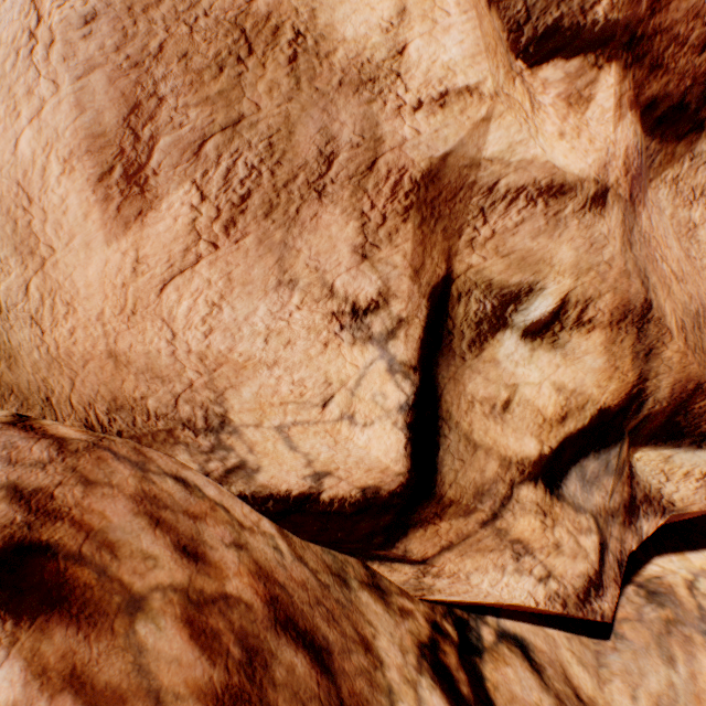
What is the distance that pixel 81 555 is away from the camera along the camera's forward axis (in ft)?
5.81

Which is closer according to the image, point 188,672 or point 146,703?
point 146,703

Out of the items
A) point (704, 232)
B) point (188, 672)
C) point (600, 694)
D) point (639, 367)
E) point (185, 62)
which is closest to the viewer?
point (188, 672)

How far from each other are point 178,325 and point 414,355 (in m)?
1.63

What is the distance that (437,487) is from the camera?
8.84 ft

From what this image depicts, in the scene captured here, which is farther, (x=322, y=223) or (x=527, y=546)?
(x=527, y=546)

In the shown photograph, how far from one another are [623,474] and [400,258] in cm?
349

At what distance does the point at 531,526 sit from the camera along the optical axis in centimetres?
306

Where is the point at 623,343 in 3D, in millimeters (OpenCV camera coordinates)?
(2388, -83, 3113)

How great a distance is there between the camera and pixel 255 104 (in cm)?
215

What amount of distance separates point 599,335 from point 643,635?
3.91 m

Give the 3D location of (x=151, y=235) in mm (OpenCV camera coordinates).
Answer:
(-1241, -724, 2176)

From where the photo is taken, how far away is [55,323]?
235cm

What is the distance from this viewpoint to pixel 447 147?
252 centimetres

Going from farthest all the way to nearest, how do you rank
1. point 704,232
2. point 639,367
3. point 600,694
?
point 704,232, point 600,694, point 639,367

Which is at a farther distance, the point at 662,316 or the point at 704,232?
the point at 704,232

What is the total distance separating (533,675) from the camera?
3.47m

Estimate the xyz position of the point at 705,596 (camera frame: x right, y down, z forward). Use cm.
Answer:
(458, 316, 459)

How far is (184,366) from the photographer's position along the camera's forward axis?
235 cm

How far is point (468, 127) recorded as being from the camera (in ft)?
8.32

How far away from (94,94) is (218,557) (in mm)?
2823

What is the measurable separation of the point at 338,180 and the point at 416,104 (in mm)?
817

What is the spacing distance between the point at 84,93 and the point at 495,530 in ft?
13.5
